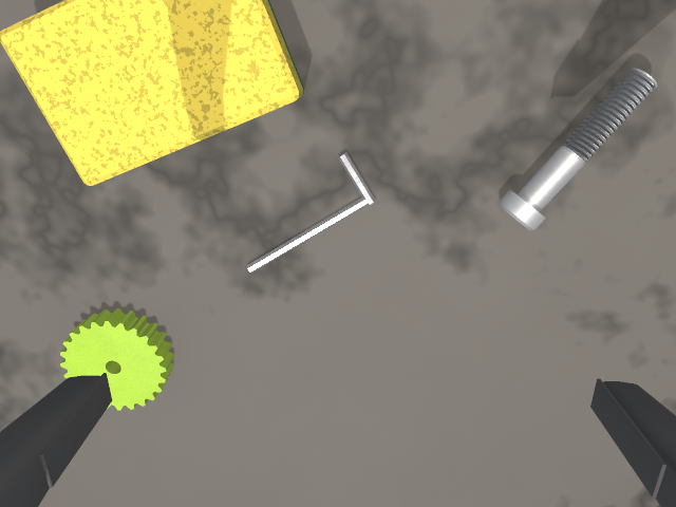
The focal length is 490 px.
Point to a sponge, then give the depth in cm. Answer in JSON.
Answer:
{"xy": [149, 74], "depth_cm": 16.7}

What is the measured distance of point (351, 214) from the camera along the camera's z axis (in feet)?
0.704

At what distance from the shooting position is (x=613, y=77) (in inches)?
7.62

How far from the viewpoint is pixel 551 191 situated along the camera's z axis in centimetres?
19.5

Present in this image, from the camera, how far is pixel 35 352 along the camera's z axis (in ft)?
0.792

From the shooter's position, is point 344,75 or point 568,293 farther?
point 568,293

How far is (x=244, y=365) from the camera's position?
24.4cm

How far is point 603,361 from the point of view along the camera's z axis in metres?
0.241

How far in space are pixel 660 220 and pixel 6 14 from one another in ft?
0.920

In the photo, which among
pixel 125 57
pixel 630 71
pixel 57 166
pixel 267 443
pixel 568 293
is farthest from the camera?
pixel 267 443

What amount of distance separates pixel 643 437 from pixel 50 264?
233 mm

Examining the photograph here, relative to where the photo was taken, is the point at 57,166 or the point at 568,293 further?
the point at 568,293

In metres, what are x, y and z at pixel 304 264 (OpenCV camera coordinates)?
(-0.015, 0.005, 0.223)

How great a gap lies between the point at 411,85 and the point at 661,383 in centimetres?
19.5

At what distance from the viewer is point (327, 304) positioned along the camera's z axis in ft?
0.757

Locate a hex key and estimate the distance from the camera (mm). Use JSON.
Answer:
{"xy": [324, 223], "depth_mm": 212}

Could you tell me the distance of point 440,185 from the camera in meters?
0.210

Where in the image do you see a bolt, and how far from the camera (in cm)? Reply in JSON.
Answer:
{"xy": [578, 149], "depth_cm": 19.1}

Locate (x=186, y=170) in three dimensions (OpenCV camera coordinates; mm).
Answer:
(-65, -35, 208)

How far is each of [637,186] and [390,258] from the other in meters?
0.110

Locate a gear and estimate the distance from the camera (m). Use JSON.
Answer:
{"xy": [120, 356], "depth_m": 0.227}
